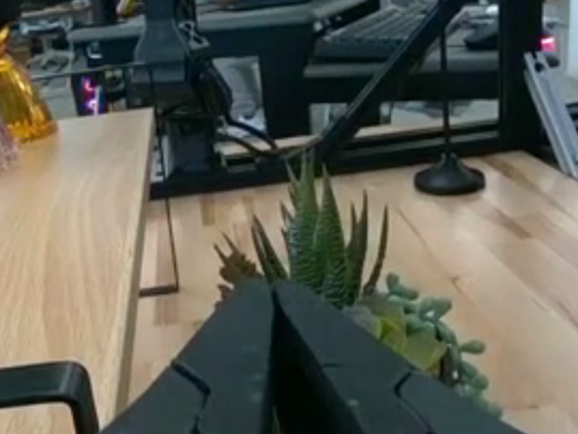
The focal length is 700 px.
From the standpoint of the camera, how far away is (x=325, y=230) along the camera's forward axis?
1.017 ft

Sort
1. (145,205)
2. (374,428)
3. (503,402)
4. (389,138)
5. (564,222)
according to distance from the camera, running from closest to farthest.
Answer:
1. (374,428)
2. (145,205)
3. (503,402)
4. (564,222)
5. (389,138)

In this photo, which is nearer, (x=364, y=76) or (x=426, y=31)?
(x=426, y=31)

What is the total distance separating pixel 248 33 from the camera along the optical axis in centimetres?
96.4

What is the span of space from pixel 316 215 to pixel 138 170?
0.282 ft

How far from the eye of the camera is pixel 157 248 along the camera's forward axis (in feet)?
1.930

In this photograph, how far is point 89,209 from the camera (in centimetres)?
27.8

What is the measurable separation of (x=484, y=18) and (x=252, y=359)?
76.6 centimetres

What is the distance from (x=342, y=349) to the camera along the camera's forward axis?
0.081 m

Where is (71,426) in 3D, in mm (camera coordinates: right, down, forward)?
(-38, 36, 118)

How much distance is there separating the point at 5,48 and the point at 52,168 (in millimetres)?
119

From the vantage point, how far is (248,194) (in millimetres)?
679

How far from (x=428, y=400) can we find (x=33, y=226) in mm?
228

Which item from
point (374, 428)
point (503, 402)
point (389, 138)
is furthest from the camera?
point (389, 138)

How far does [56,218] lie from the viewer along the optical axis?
0.274 m

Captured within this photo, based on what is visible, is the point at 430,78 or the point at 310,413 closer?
the point at 310,413

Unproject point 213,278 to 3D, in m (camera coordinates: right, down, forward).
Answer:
(-0.059, 0.047, 0.536)

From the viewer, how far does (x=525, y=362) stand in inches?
16.35

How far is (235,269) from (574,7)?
3643 mm

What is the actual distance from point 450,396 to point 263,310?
0.096 feet

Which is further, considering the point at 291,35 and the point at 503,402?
the point at 291,35

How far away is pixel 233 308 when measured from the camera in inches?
3.71

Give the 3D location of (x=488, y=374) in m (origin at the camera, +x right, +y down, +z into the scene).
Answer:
(0.110, 0.088, 0.408)
